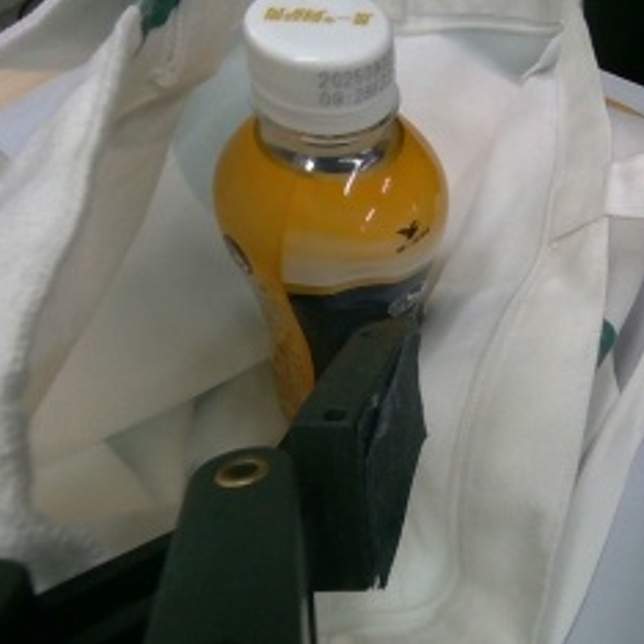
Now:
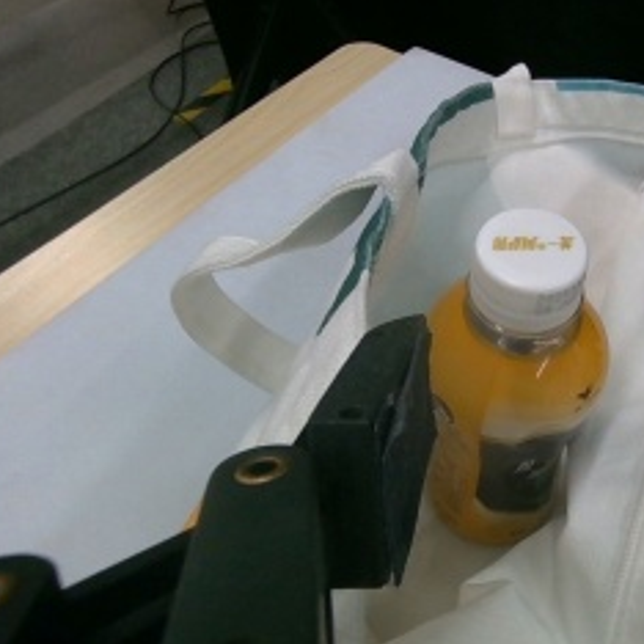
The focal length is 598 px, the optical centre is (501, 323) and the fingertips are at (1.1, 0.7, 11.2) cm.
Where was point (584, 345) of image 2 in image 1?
[406, 166]
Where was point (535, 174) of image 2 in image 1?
[407, 60]
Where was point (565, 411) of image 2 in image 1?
[385, 250]
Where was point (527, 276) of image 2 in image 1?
[304, 50]
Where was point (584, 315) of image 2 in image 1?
[404, 130]
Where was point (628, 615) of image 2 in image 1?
[468, 501]
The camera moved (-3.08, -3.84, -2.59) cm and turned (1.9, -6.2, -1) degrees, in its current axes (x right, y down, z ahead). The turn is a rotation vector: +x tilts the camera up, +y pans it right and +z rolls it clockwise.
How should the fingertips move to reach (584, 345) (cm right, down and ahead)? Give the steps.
Match in image 1: (406, 166)
Lens distortion: small
Without the rotation = (406, 166) rotated by (-1.9, 6.2, 1) degrees = (474, 188)
Disparity in y = 188 - 345 = -157 px
Pixels from centre = 188 - 323 = -135 px
Depth = (focal length * move down - pixels from centre * move ahead) / disparity = (598 * (-3.84) - (-135) * (-2.59)) / (-157) = (-2296.32 - 349.65) / (-157) = -2645.97 / (-157) = 16.9 cm
Right of the camera = (x - centre x) * depth / focal length = (584 - 501) * 16.9 / 598 = 2.3 cm
Down from the camera = (y - centre y) * depth / focal length = (345 - 323) * 16.9 / 598 = 0.6 cm
Offset = (right, down, depth) - fingertips = (2.3, 0.6, 16.9) - (1.1, 0.7, 11.2) = (1.2, -0.1, 5.7) cm
Between the fingers? no
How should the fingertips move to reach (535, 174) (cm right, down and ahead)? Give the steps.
Match in image 1: (407, 60)
Lens distortion: small
Without the rotation = (407, 60) rotated by (-1.9, 6.2, 1) degrees = (478, 85)
Disparity in y = 85 - 174 = -89 px
Pixels from centre = 85 - 323 = -238 px
Depth = (focal length * move down - pixels from centre * move ahead) / disparity = (598 * (-3.84) - (-238) * (-2.59)) / (-89) = (-2296.32 - 616.42) / (-89) = -2912.74 / (-89) = 32.7 cm
Right of the camera = (x - centre x) * depth / focal length = (535 - 501) * 32.7 / 598 = 1.9 cm
Down from the camera = (y - centre y) * depth / focal length = (174 - 323) * 32.7 / 598 = -8.1 cm
Offset = (right, down, depth) - fingertips = (1.9, -8.1, 32.7) - (1.1, 0.7, 11.2) = (0.8, -8.8, 21.5) cm
Between the fingers? no
